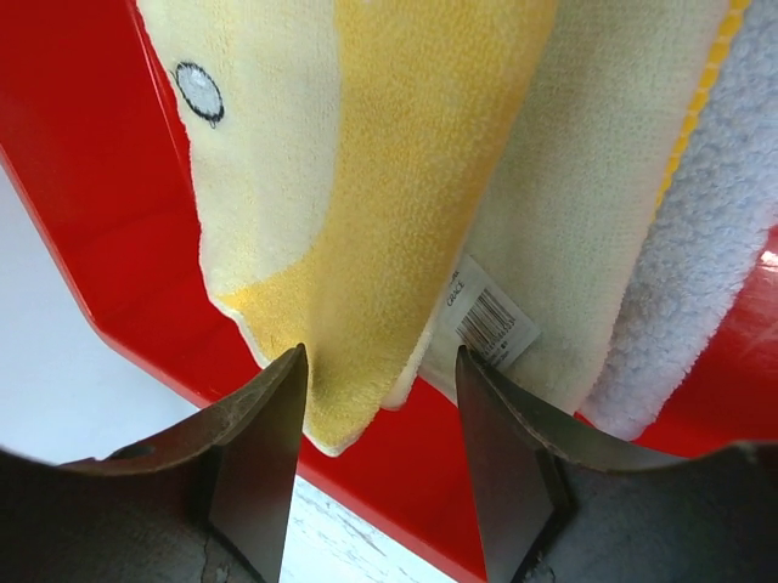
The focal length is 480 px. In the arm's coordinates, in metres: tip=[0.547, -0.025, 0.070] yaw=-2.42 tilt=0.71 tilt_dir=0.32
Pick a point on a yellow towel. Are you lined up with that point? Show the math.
Yellow towel: pixel (401, 182)
Spot straight below the gripper: (380, 359)
Offset right in the image: about 0.012 m
Offset up in the image: about 0.062 m
Image right, in the arm's axes = (cos(yaw), sin(yaw)) = (cos(-2.42), sin(-2.42)) = (-0.751, -0.661)
Image up, in the arm's axes = (-sin(yaw), cos(yaw)) = (0.661, -0.751)
Move = offset right * image right + offset up * image up = 0.012 * (-0.751, -0.661) + 0.062 * (0.661, -0.751) = (0.032, -0.054) m
New position = tip + move = (0.547, -0.025) + (0.032, -0.054) = (0.579, -0.079) m
Length of the move = sqrt(0.032^2 + (-0.054)^2) = 0.063 m
Lined up (within 0.02 m)? 0.063 >= 0.02, so no
